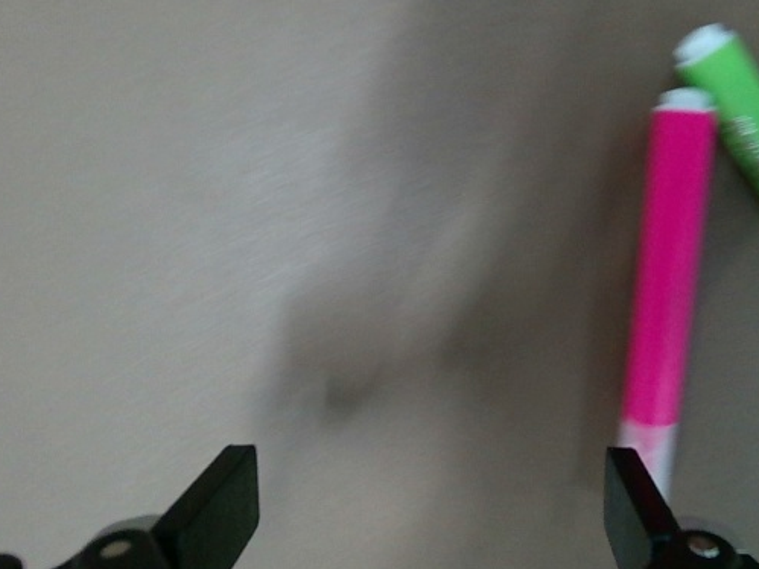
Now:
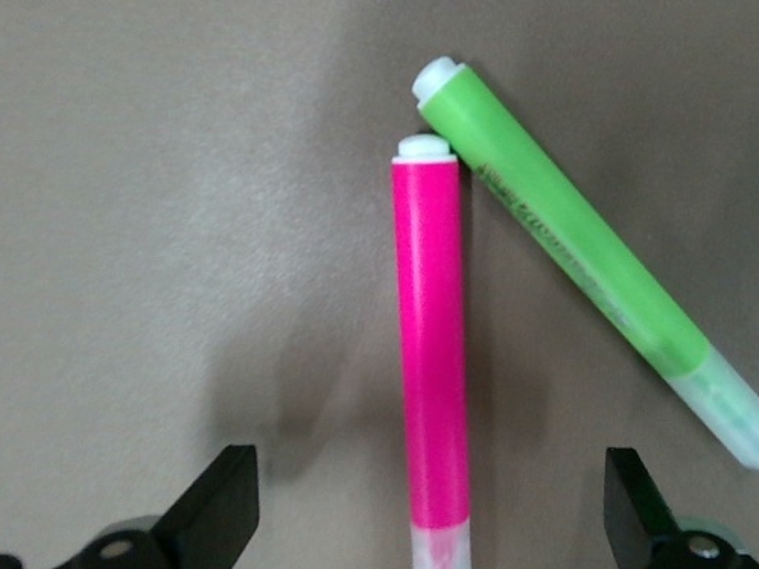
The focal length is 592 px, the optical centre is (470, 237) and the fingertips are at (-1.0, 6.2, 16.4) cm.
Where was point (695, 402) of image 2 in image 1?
out of view
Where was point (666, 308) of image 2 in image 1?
out of view
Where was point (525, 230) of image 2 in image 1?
[751, 181]
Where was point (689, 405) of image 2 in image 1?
out of view
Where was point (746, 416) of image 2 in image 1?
out of view
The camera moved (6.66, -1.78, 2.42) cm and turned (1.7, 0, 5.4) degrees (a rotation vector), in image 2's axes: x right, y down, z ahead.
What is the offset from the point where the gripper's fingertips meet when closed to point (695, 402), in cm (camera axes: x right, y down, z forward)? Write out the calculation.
Match in image 1: out of view, so can't triangulate
Depth ≈ 15.0 cm
Right of the camera = (x - centre x) * depth / focal length = (695 - 470) * 15.0 / 592 = 5.7 cm
Down from the camera = (y - centre y) * depth / focal length = (402 - 237) * 15.0 / 592 = 4.2 cm
Offset = (right, down, depth) - fingertips = (5.7, 4.2, 15.0) - (-1.0, 6.2, 16.4) = (6.7, -2.0, -1.4) cm
Between the fingers? no
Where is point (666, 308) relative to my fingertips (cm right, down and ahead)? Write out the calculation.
Match in image 1: out of view, so can't triangulate
Depth ≈ 14.5 cm
Right of the camera = (x - centre x) * depth / focal length = (666 - 470) * 14.5 / 592 = 4.8 cm
Down from the camera = (y - centre y) * depth / focal length = (308 - 237) * 14.5 / 592 = 1.7 cm
Offset = (right, down, depth) - fingertips = (4.8, 1.7, 14.5) - (-1.0, 6.2, 16.4) = (5.8, -4.5, -1.9) cm
Between the fingers? no
